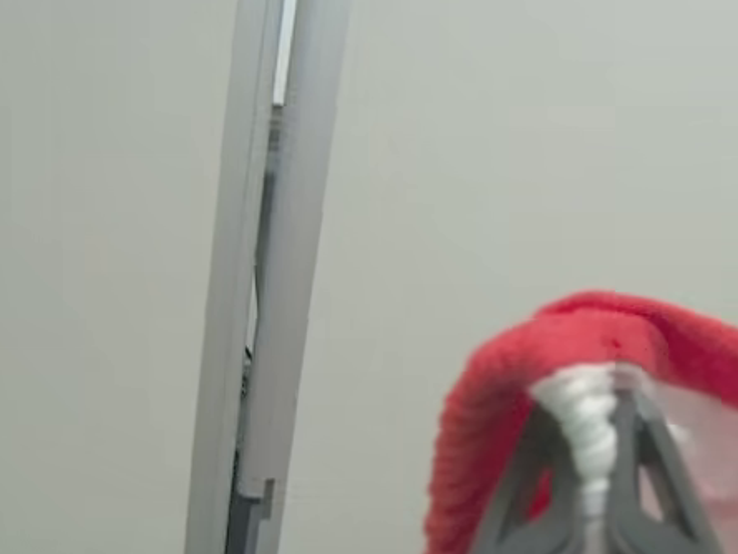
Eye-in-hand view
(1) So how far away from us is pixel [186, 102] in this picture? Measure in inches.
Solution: Around 21.9 inches.
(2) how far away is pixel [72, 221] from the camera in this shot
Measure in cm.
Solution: Around 55.4 centimetres.
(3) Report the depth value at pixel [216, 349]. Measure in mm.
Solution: Around 582 millimetres.
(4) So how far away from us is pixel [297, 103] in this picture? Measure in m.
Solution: Around 0.570 metres.
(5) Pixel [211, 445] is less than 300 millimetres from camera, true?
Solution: No.
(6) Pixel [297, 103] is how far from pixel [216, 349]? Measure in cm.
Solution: Around 16.9 centimetres.
